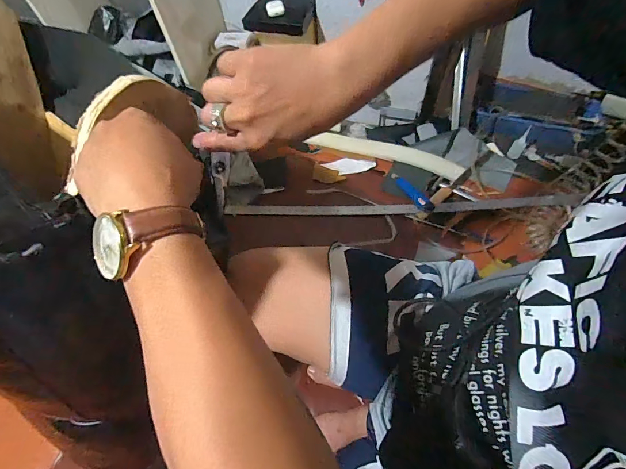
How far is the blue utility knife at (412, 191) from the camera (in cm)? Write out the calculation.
Edges: (392, 174), (431, 210)
Real size across the line of sight ≈ 15.0 cm
Apparent size = √((431 - 392)² + (210 - 174)²) = 53 px
Focal length ≈ 340 px
Distance from the camera = focal length · real size / apparent size = 340 · 15.0 / 53 = 96.2 cm
